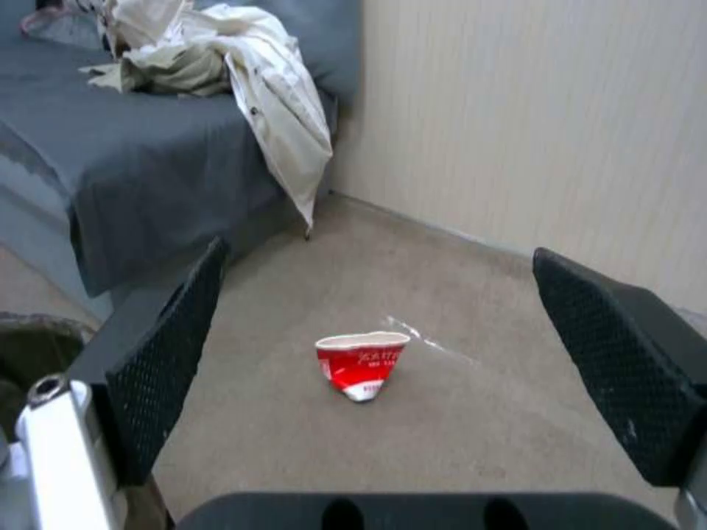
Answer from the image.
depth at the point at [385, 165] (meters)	1.136
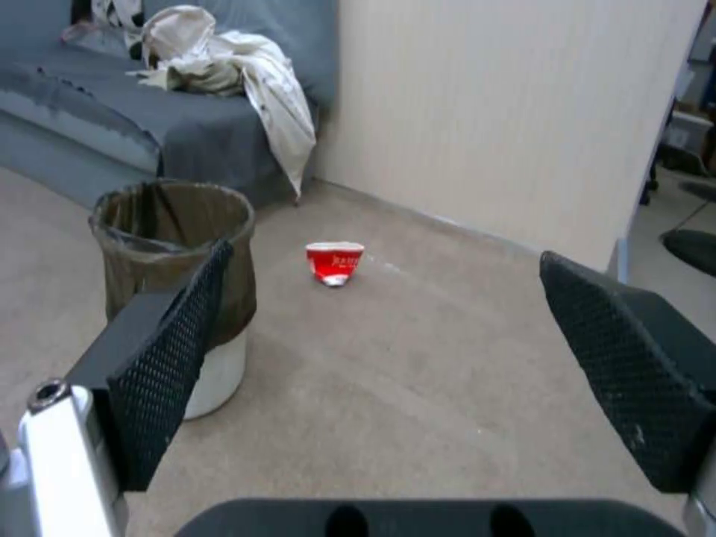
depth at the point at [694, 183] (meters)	2.524
